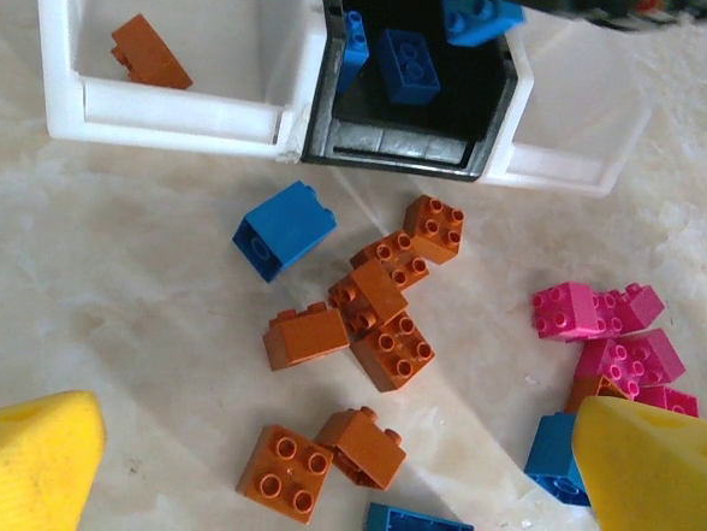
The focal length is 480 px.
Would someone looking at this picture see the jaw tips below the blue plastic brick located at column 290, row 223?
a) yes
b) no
a) yes
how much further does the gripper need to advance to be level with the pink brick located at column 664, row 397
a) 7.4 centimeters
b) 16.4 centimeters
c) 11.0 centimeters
b) 16.4 centimeters
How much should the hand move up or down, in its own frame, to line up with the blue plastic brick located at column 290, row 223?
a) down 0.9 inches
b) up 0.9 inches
a) down 0.9 inches
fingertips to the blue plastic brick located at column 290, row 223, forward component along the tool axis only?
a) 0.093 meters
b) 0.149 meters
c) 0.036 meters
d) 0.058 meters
b) 0.149 meters
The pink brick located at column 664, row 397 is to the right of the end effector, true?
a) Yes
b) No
a) Yes
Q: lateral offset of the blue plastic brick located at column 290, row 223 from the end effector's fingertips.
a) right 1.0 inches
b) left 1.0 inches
b) left 1.0 inches
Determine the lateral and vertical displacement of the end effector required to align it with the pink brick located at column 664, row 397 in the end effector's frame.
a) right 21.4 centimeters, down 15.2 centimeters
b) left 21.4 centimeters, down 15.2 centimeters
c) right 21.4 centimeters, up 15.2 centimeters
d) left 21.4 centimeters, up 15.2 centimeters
a) right 21.4 centimeters, down 15.2 centimeters
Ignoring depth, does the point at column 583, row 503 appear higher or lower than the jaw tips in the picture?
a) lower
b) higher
a) lower
